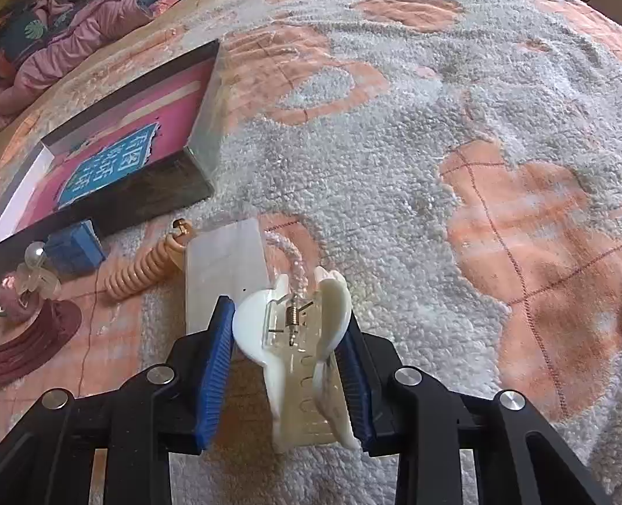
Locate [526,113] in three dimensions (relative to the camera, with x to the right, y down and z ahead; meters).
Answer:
(0.135, -0.081, 0.179)

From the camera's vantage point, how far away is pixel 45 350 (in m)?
0.191

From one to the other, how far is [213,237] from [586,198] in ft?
0.629

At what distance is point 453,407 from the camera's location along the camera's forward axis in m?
0.067

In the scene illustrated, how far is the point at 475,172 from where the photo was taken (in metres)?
0.168

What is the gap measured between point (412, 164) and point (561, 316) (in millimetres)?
109

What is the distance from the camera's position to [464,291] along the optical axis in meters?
0.137

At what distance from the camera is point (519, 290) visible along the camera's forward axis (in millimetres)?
132

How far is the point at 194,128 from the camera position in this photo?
0.673 feet

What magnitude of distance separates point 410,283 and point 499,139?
0.104 metres

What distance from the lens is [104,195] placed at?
0.206 meters

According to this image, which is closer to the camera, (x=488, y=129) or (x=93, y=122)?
(x=488, y=129)

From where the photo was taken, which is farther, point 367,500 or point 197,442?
point 367,500

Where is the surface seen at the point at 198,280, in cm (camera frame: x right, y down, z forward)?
(-5.1, 1.3, 15.7)

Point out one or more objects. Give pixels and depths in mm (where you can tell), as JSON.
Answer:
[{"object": "dark red comb-like clip", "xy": [32, 344], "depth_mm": 191}, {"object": "clear plastic packet", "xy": [224, 263]}]

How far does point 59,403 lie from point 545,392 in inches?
6.03

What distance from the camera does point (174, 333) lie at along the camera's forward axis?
175mm

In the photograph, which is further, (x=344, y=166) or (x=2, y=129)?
(x=2, y=129)
